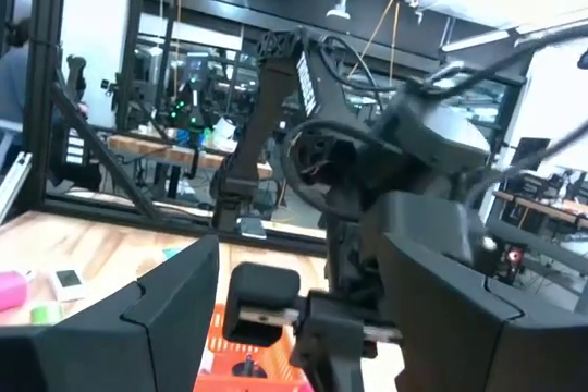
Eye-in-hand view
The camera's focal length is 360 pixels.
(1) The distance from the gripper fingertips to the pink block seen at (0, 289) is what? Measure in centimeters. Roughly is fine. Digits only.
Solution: 41
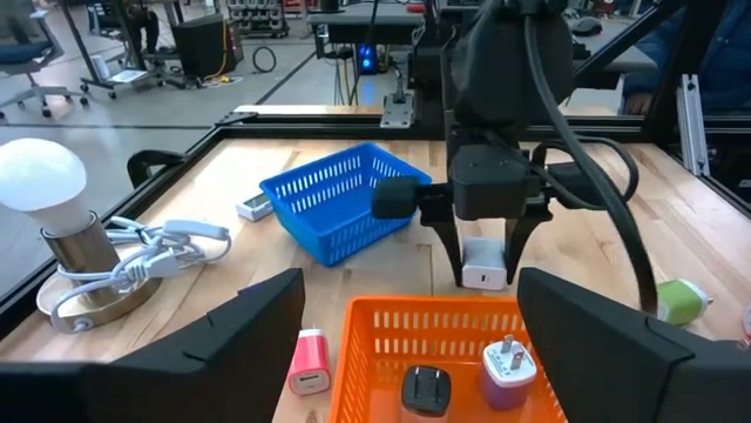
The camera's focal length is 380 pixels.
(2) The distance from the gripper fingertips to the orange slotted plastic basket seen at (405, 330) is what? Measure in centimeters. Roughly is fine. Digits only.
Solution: 17
